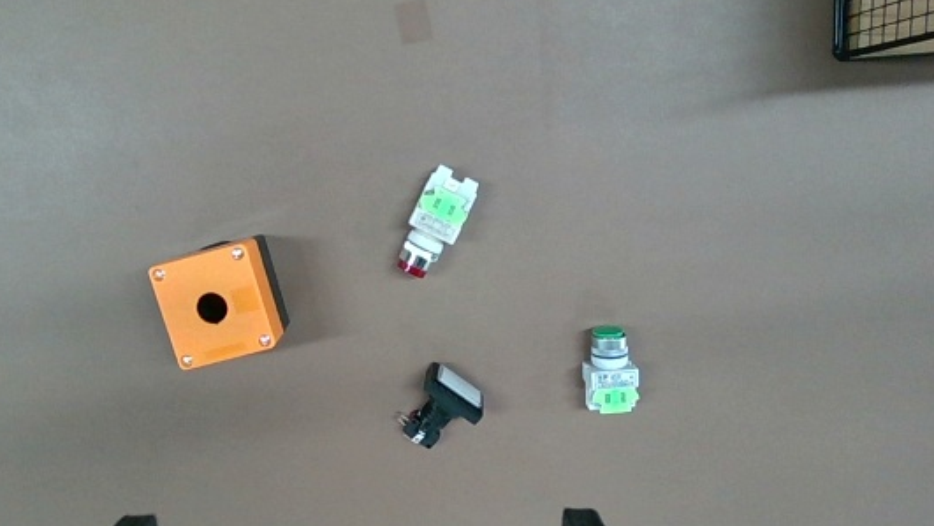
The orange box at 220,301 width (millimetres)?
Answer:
82 millimetres
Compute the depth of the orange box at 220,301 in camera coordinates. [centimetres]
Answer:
48.5 centimetres
